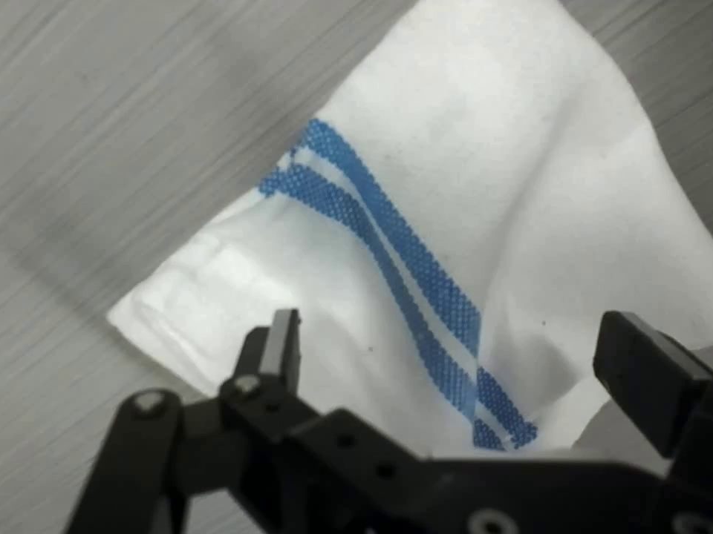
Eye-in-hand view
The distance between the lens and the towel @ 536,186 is 0.17 m.
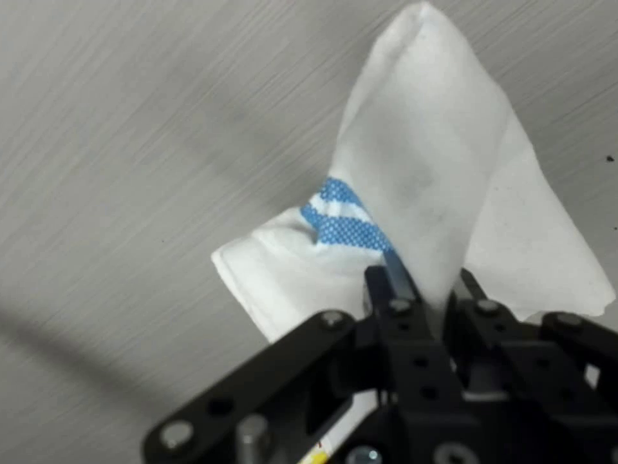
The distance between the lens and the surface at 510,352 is 0.10 m.
